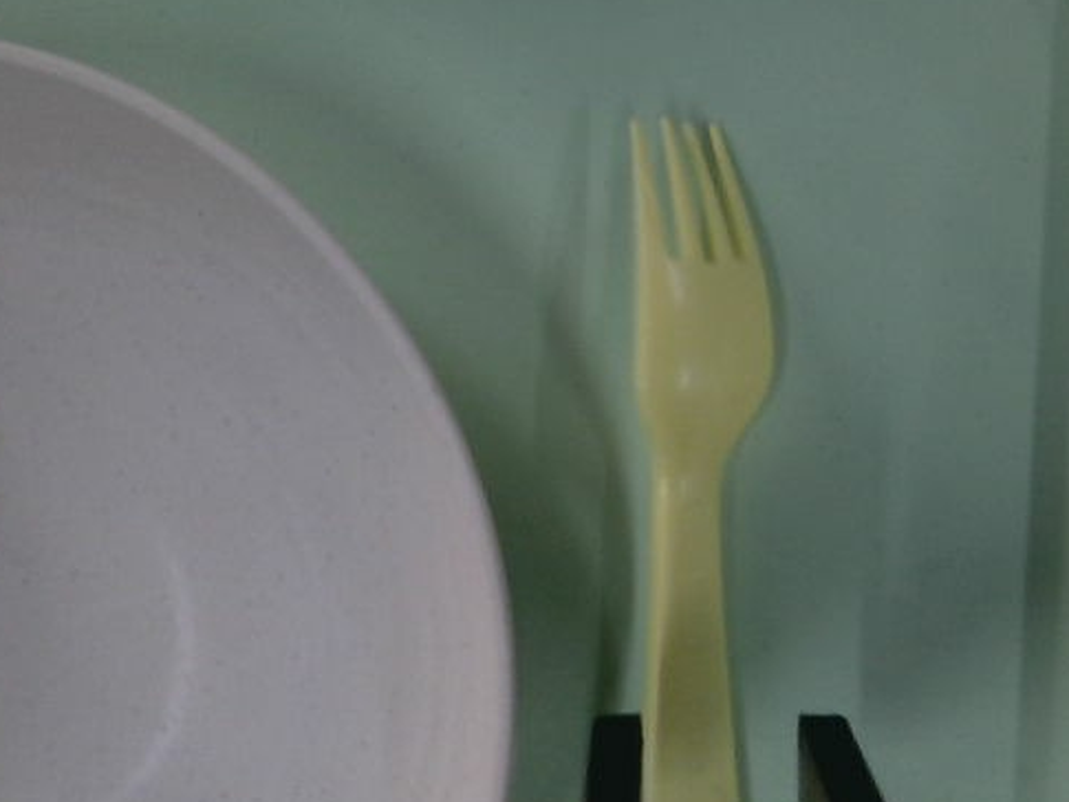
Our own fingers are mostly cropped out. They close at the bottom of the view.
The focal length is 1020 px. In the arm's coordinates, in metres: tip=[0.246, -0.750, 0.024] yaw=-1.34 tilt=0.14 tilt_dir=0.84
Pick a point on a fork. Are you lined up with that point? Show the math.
Fork: at (706, 353)
Spot straight below the gripper: (721, 757)
Error right in the picture: about -0.001 m
Error up in the picture: about 0.067 m
Picture right, in the arm's axes = (cos(yaw), sin(yaw)) = (cos(-1.34), sin(-1.34)) = (0.229, -0.973)
Picture up, in the arm's axes = (-sin(yaw), cos(yaw)) = (0.973, 0.229)
Move = error right * picture right + error up * picture up = -0.001 * (0.229, -0.973) + 0.067 * (0.973, 0.229) = (0.065, 0.016) m
Target = tip + move = (0.246, -0.750) + (0.065, 0.016) = (0.311, -0.734) m
Distance to move = sqrt(0.065^2 + 0.016^2) = 0.067 m
Lined up (within 0.02 m)? 0.067 >= 0.02, so no
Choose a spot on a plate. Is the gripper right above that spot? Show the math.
Plate: at (230, 664)
Spot straight below the gripper: (721, 757)
Error right in the picture: about -0.084 m
Error up in the picture: about 0.016 m
Picture right, in the arm's axes = (cos(yaw), sin(yaw)) = (cos(-1.34), sin(-1.34)) = (0.229, -0.973)
Picture up, in the arm's axes = (-sin(yaw), cos(yaw)) = (0.973, 0.229)
Move = error right * picture right + error up * picture up = -0.084 * (0.229, -0.973) + 0.016 * (0.973, 0.229) = (-0.004, 0.085) m
Target = tip + move = (0.246, -0.750) + (-0.004, 0.085) = (0.242, -0.665) m
Distance to move = sqrt((-0.004)^2 + 0.085^2) = 0.085 m
Lined up (within 0.02 m)? 0.085 >= 0.02, so no
